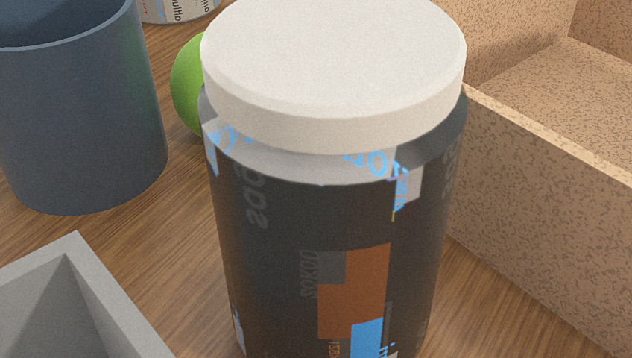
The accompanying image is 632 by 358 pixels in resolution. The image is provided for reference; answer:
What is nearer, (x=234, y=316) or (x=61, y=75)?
(x=234, y=316)

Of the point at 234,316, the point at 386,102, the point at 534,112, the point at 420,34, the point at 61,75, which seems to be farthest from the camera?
the point at 534,112

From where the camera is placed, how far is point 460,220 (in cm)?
27.8

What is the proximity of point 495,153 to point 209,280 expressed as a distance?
5.13 inches

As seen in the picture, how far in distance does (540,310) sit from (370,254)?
118 millimetres

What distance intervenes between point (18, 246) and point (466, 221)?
0.664 feet

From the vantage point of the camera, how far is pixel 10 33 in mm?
306

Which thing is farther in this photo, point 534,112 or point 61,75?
point 534,112

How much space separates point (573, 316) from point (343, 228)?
133 millimetres

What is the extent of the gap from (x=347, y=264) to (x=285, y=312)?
0.106 feet

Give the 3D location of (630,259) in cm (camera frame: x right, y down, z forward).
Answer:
(10.8, 2.8, 21.5)

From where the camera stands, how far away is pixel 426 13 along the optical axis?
7.01 inches

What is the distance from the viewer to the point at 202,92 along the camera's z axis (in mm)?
183

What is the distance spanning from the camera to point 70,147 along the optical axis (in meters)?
0.274

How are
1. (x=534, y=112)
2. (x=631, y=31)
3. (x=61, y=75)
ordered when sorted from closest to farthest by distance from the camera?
(x=61, y=75) → (x=534, y=112) → (x=631, y=31)

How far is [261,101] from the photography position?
0.149 metres

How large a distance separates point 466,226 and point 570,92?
14.3cm

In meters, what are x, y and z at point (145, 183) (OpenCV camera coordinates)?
(-0.085, 0.002, 0.311)

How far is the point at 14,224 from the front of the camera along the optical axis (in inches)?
11.69

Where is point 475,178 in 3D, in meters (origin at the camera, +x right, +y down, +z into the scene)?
(0.065, 0.000, 0.258)

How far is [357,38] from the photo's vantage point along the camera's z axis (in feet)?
0.552

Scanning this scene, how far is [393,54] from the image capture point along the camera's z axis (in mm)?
162
